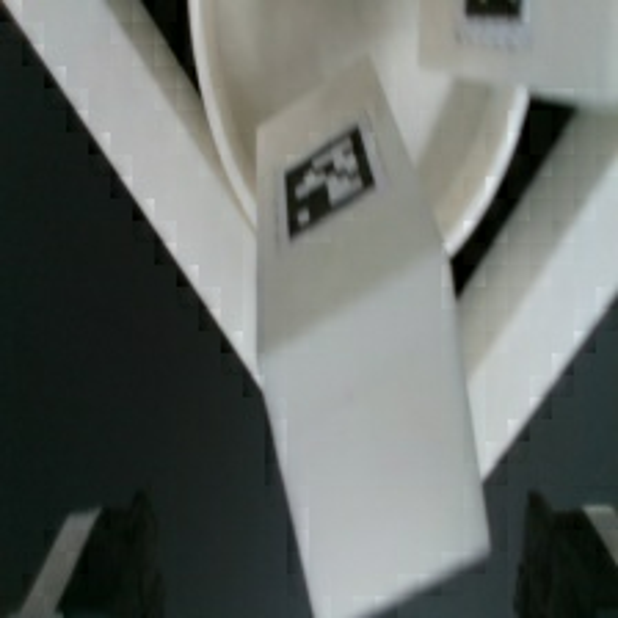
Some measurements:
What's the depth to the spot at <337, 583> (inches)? 3.3 inches
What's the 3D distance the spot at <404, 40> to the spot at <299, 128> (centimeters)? 4.8 centimeters
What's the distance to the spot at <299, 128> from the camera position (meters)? 0.120 meters
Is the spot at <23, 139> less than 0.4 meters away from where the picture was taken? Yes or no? yes
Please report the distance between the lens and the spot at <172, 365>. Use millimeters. 177 millimeters
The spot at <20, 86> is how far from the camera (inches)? 6.1 inches
